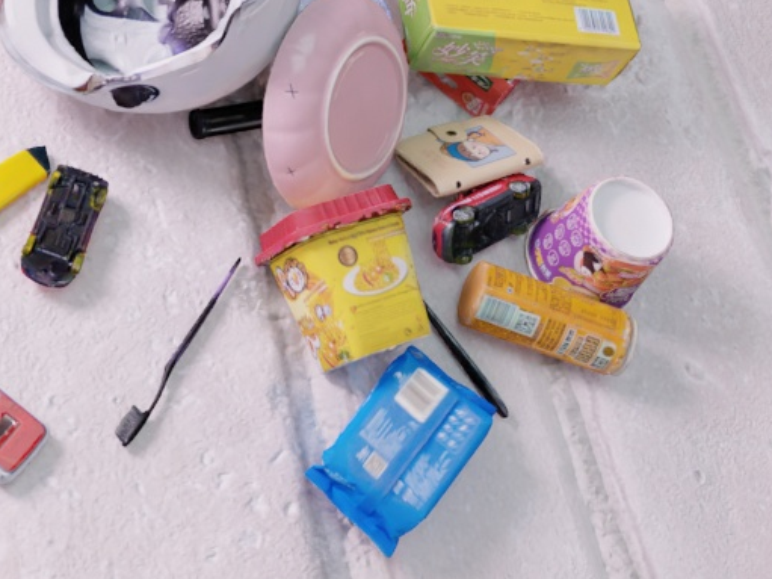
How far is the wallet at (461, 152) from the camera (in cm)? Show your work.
Opposite edges: (412, 175), (527, 138)
Physical span ≈ 10.8 cm
Apparent span = √((527 − 412)² + (175 − 138)²) = 121 px
Focal length ≈ 1390 px
Depth = focal length × physical span / apparent span = 1390 × 10.8 / 121 = 124.1 cm
